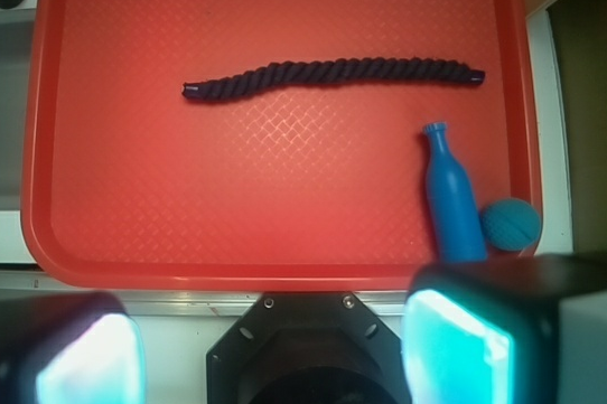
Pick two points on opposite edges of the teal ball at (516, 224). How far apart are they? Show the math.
Physical size ≈ 4.4 cm
Opposite edges: (482, 224), (541, 224)
Apparent size = 541 - 482 = 59 px
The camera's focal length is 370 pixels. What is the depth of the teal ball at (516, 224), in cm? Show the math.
Depth = focal length · physical size / apparent size = 370 · 4.4 / 59 = 27.6 cm
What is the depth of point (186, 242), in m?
0.296
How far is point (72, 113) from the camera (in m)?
0.302
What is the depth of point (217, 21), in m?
0.306
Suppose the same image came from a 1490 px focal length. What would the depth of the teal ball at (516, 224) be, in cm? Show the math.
Depth = focal length · physical size / apparent size = 1490 · 4.4 / 59 = 111.1 cm
